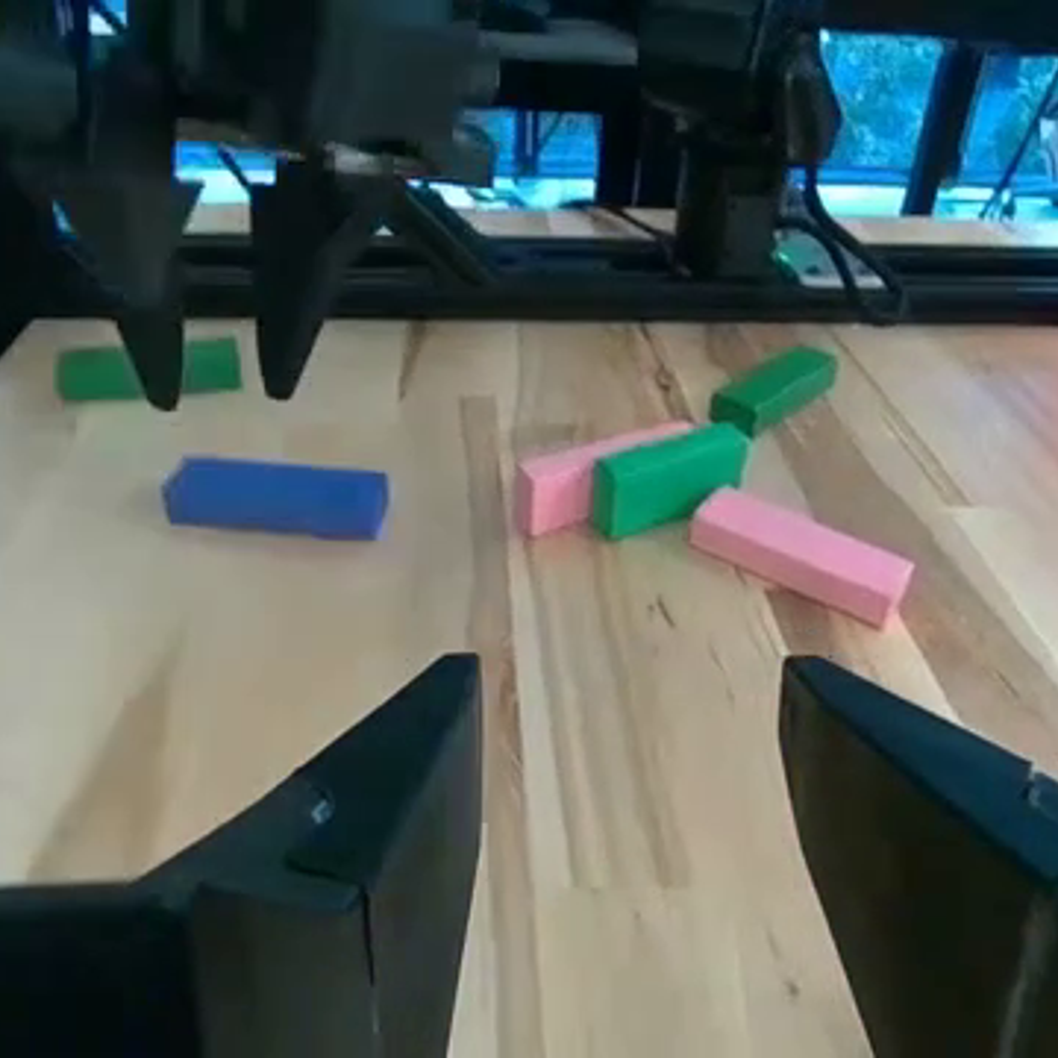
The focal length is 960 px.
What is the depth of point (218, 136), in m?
0.272
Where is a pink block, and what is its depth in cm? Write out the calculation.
Location: (765, 539)
Opposite edges: (700, 510), (899, 597)
Apparent size = √((899 − 700)² + (597 − 510)²) = 217 px
True size ≈ 7.4 cm
Distance from the camera = focal length × true size ÷ apparent size = 960 × 7.4 ÷ 217 = 32.7 cm
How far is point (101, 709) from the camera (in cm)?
27.2
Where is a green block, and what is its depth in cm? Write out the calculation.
Location: (653, 483)
Opposite edges: (657, 444), (682, 516)
Apparent size = √((682 − 657)² + (516 − 444)²) = 76 px
True size ≈ 2.9 cm
Distance from the camera = focal length × true size ÷ apparent size = 960 × 2.9 ÷ 76 = 36.6 cm
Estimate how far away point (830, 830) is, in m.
0.092
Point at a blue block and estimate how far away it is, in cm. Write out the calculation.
Location: (224, 495)
Opposite edges: (166, 488), (385, 508)
Apparent size = √((385 − 166)² + (508 − 488)²) = 220 px
True size ≈ 7.8 cm
Distance from the camera = focal length × true size ÷ apparent size = 960 × 7.8 ÷ 220 = 34.0 cm
